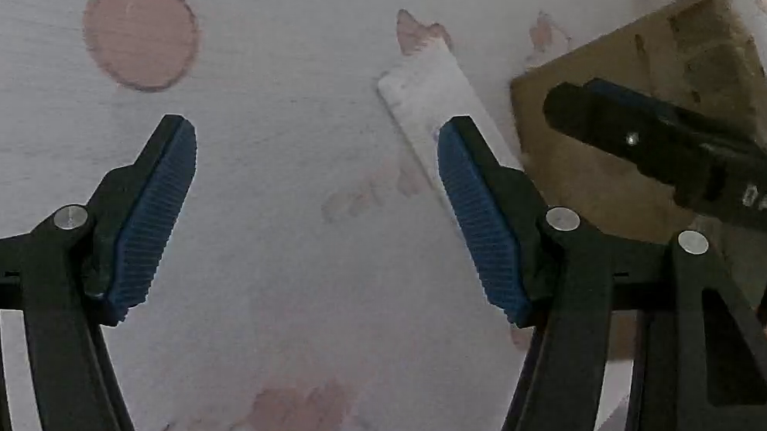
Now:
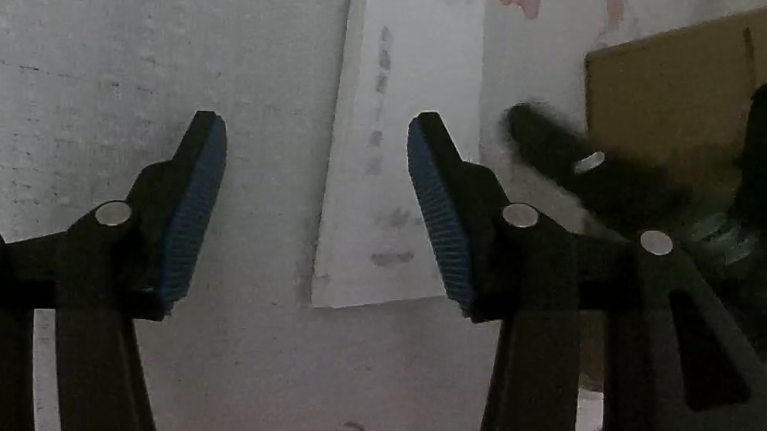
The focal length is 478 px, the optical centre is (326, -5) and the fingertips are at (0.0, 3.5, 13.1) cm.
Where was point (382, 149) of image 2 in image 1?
[326, 180]
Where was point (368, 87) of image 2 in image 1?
[309, 140]
